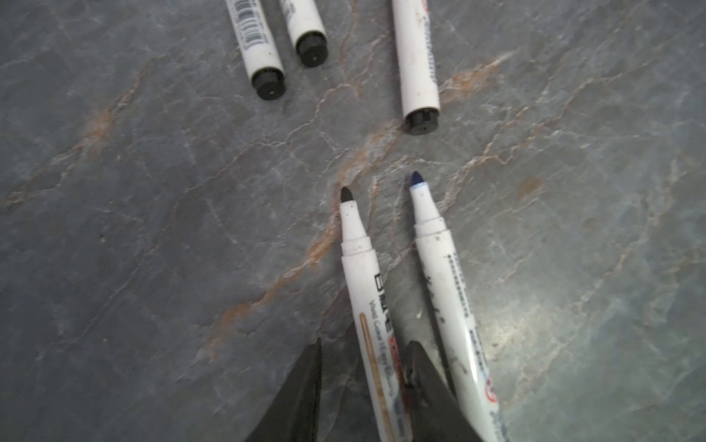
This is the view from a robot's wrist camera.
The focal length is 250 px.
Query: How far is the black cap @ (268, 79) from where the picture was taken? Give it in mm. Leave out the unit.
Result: 99
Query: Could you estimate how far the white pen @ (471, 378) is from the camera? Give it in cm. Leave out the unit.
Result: 9
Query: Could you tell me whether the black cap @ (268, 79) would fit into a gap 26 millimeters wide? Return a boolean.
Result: True
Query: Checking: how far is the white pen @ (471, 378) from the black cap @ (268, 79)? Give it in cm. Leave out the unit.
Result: 13
